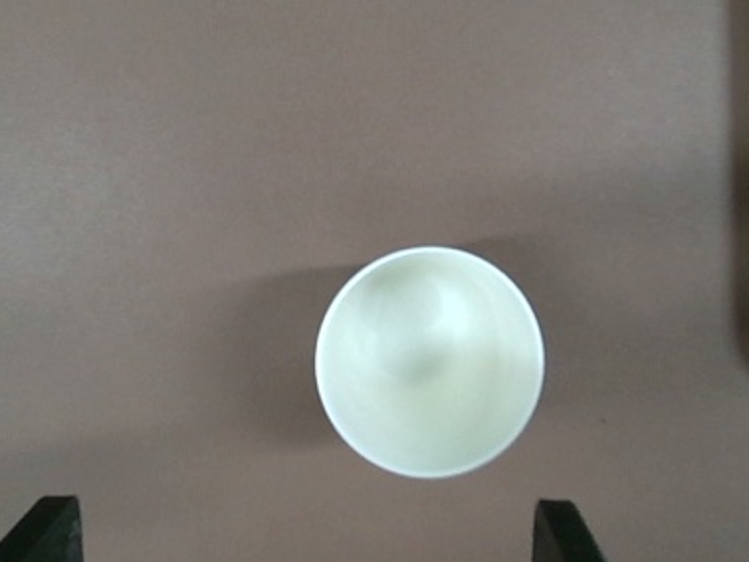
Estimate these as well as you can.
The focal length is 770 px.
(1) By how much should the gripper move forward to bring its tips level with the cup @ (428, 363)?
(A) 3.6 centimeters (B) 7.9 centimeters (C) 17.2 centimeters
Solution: C
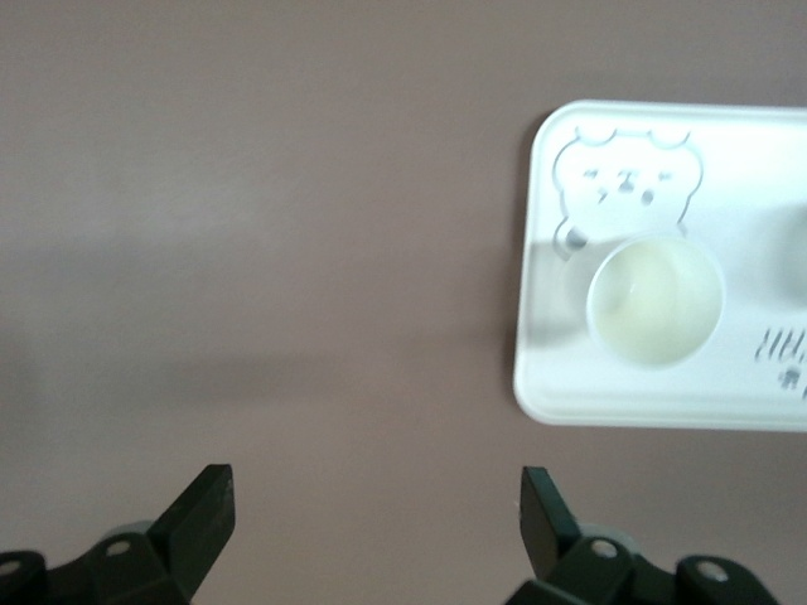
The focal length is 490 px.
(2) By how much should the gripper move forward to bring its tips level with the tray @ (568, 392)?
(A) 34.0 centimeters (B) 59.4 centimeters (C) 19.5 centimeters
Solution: C
